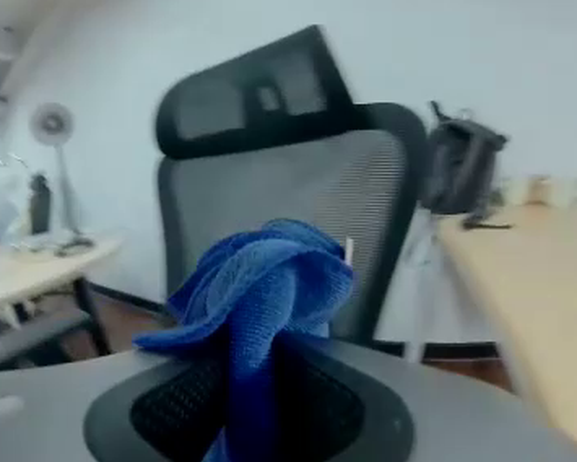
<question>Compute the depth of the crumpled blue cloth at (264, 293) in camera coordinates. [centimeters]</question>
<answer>9.4 cm, roughly.</answer>
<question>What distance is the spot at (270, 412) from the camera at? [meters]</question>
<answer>Its depth is about 0.093 m.</answer>
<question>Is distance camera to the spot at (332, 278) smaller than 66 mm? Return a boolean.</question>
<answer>false</answer>
